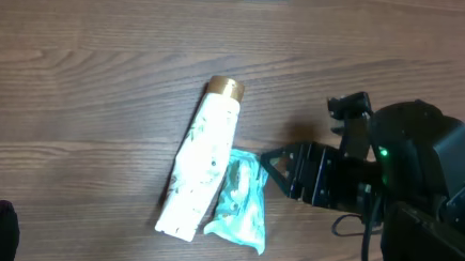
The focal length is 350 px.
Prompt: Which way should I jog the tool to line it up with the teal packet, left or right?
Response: Right

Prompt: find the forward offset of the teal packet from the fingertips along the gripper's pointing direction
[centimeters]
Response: About 24.5 centimeters

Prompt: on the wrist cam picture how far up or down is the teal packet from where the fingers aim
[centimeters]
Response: 25.5 centimeters down

